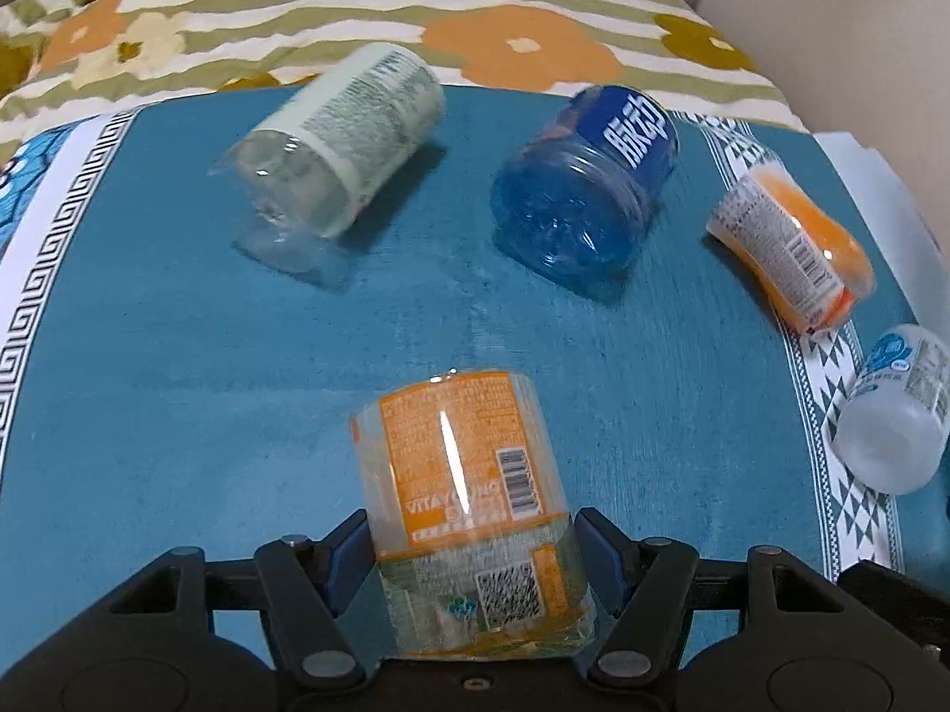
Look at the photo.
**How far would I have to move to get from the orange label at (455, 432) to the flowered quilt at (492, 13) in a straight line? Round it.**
The estimated distance from the flowered quilt at (492, 13) to the orange label at (455, 432) is 81cm.

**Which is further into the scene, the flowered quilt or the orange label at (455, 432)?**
Checking the flowered quilt against the orange label at (455, 432), the farther from the camera turns out to be the flowered quilt.

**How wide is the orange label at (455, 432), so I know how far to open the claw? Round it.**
The true width of the orange label at (455, 432) is 3cm.

